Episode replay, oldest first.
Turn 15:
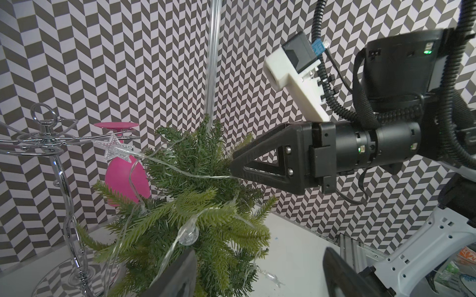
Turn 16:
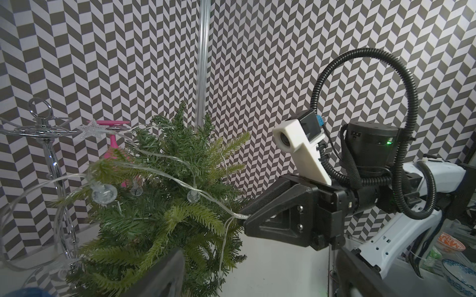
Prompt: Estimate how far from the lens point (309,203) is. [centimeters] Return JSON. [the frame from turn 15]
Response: {"answer_cm": 69.8}

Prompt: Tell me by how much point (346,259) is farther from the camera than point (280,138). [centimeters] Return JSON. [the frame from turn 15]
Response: {"answer_cm": 40.5}

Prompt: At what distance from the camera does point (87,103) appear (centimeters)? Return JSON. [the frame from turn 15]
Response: {"answer_cm": 43.1}

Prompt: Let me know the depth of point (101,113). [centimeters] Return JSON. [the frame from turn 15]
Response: {"answer_cm": 46.2}

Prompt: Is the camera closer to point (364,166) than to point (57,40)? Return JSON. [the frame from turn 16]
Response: {"answer": true}

